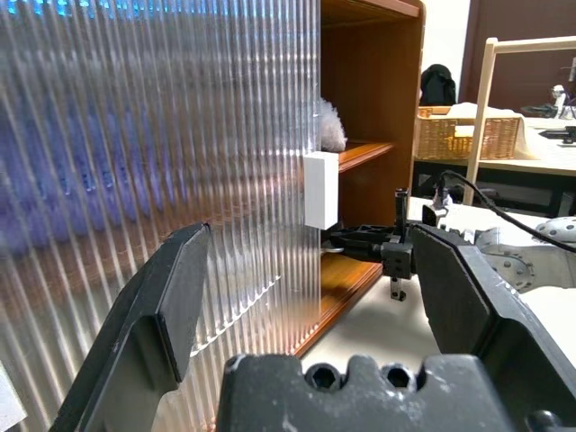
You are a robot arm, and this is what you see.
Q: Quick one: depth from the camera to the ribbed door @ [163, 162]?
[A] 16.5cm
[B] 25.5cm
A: [A] 16.5cm
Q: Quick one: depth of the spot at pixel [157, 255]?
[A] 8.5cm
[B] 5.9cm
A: [A] 8.5cm
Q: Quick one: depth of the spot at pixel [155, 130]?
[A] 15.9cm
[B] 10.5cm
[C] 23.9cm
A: [A] 15.9cm
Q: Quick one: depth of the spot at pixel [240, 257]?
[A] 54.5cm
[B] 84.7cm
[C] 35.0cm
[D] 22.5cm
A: [D] 22.5cm
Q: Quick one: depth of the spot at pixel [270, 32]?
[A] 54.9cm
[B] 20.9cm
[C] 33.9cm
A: [B] 20.9cm
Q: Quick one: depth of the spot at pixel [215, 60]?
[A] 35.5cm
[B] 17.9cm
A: [B] 17.9cm
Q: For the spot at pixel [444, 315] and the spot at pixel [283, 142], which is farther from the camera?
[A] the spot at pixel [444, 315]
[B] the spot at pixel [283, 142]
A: [B] the spot at pixel [283, 142]
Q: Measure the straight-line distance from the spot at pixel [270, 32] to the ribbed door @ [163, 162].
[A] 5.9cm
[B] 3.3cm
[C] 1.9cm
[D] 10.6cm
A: [D] 10.6cm
